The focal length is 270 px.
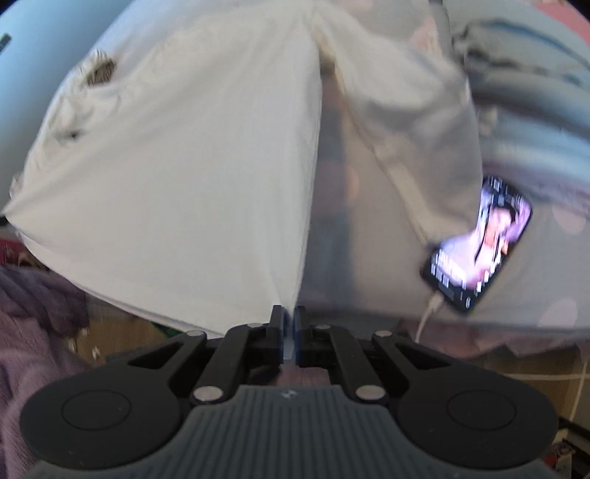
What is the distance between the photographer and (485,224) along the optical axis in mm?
228

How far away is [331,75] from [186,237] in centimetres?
27.9

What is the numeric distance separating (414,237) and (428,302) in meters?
0.06

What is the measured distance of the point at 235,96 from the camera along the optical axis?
316mm

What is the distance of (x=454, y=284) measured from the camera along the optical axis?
0.23m

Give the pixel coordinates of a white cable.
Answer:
[428, 313]

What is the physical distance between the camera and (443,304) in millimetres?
234

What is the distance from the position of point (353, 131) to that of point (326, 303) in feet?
0.64

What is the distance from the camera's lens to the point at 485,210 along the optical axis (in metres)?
0.23

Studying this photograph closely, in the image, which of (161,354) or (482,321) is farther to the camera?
(482,321)

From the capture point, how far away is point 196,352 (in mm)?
71

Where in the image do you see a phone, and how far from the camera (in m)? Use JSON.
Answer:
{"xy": [479, 247], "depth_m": 0.227}

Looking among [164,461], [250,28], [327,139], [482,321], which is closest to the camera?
[164,461]

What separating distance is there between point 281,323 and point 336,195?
0.20m

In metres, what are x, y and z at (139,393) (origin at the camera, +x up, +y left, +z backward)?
(-0.031, 0.034, -0.047)

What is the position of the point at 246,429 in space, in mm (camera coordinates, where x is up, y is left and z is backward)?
(-32, 8, -41)

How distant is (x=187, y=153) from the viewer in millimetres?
306

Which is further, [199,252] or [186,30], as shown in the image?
[186,30]

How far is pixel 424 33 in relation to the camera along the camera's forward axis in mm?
260
